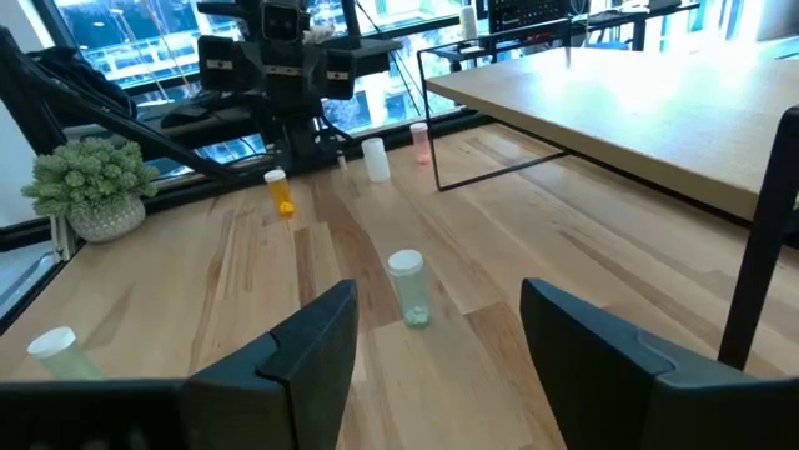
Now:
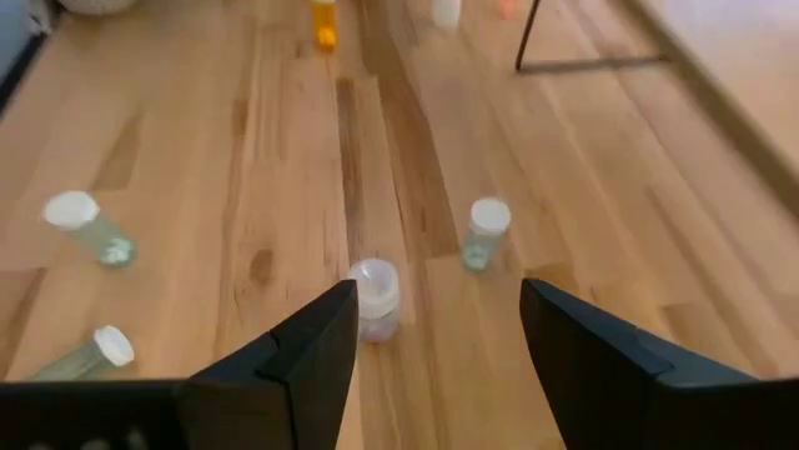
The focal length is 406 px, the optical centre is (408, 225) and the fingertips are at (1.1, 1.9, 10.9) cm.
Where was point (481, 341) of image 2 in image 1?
[429, 379]
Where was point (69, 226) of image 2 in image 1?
[45, 353]
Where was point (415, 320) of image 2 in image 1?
[365, 378]
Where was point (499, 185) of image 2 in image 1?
[434, 263]
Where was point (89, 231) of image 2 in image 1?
[62, 359]
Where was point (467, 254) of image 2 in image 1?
[409, 314]
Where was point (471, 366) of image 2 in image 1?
[422, 402]
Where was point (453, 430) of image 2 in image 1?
out of view
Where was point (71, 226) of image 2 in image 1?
[47, 353]
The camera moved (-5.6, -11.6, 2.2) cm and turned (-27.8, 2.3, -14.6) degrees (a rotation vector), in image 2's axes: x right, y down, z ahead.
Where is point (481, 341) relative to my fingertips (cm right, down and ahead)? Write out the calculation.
In image 1: (429, 379)
Lens distortion: small
With the camera's turn undone = (429, 379) rotated by (27.8, -2.3, 14.6) degrees = (399, 175)
Disparity in y = 175 - 341 = -166 px
Pixels from centre = 175 - 225 = -50 px
Depth = (focal length * move down - pixels from centre * move ahead) / disparity = (406 * (-11.6) - (-50) * 2.2) / (-166) = (-4709.6 - (-110)) / (-166) = -4599.6 / (-166) = 27.7 cm
Right of the camera = (x - centre x) * depth / focal length = (481 - 408) * 27.7 / 406 = 5.0 cm
Down from the camera = (y - centre y) * depth / focal length = (341 - 225) * 27.7 / 406 = 7.9 cm
From the fingertips = (right, down, depth) - fingertips = (5.0, 7.9, 27.7) - (1.1, 1.9, 10.9) = (3.9, 6.0, 16.8) cm
Would the fingertips close on that exact spot? no
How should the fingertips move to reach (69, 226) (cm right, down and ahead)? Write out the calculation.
In image 1: (45, 353)
Lens distortion: small
With the camera's turn undone = (45, 353) rotated by (27.8, -2.3, 14.6) degrees = (10, 50)
Disparity in y = 50 - 226 = -176 px
Pixels from centre = 50 - 225 = -175 px
Depth = (focal length * move down - pixels from centre * move ahead) / disparity = (406 * (-11.6) - (-175) * 2.2) / (-176) = (-4709.6 - (-385)) / (-176) = -4324.6 / (-176) = 24.6 cm
Right of the camera ≈ -20.9 cm
Down from the camera ≈ 0.1 cm
From the fingertips = (right, down, depth) - fingertips = (-20.9, 0.1, 24.6) - (1.1, 1.9, 10.9) = (-22.0, -1.8, 13.7) cm
Would the fingertips close on that exact spot? no
